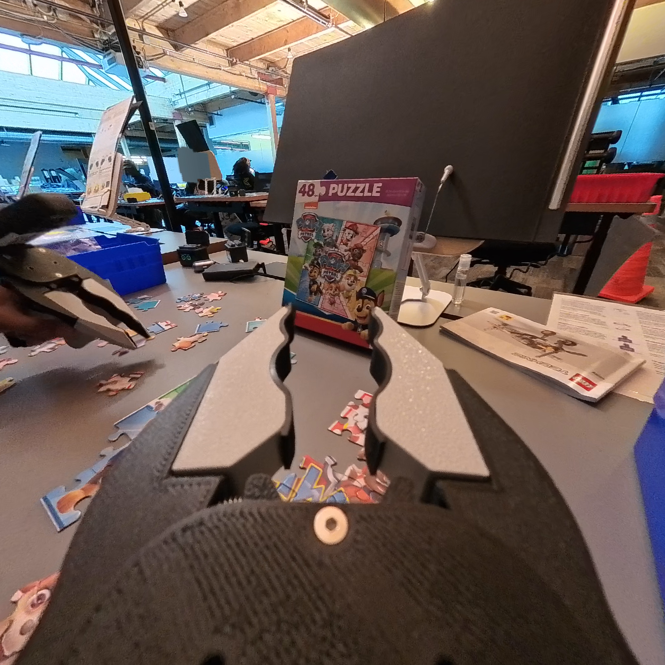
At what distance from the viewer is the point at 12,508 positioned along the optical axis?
21.4cm

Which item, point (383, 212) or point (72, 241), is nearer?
point (383, 212)

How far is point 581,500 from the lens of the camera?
205mm

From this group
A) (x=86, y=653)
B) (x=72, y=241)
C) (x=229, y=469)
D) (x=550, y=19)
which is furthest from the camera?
(x=72, y=241)

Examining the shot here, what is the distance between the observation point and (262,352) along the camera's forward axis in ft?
0.323

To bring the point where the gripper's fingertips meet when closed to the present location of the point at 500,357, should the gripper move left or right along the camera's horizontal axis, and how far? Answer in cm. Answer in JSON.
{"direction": "right", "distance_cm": 21.4}

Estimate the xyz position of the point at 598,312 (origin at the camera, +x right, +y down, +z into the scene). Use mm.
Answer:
(439, -33, 461)

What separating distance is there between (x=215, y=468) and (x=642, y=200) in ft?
5.864

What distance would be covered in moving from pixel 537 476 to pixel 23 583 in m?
0.290

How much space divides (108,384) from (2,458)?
0.106 meters

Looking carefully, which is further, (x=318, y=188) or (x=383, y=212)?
(x=318, y=188)

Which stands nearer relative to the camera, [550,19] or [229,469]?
[229,469]

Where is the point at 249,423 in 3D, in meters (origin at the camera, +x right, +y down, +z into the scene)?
(-0.022, 0.024, 0.073)

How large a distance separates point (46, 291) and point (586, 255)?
2090 millimetres

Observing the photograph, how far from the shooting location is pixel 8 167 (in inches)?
176.33

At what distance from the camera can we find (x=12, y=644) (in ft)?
0.493

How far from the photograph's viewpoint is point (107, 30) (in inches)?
166.28

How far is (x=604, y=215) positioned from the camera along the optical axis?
1.362 metres

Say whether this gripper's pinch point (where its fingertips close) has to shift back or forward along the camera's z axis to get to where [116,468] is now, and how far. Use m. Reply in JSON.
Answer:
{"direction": "back", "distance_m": 0.090}

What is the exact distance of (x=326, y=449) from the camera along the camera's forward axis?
0.252 metres

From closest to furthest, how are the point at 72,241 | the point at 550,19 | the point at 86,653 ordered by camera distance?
the point at 86,653
the point at 550,19
the point at 72,241

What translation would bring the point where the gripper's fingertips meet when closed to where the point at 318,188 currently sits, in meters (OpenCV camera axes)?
(-0.020, -0.187, 0.238)

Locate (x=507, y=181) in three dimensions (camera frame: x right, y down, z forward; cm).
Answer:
(20.0, -17.2, 31.8)

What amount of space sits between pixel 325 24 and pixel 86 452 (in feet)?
20.613

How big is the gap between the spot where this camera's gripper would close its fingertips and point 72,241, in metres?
0.821

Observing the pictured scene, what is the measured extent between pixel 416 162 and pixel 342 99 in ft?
0.594

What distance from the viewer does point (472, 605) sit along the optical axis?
1.62 inches
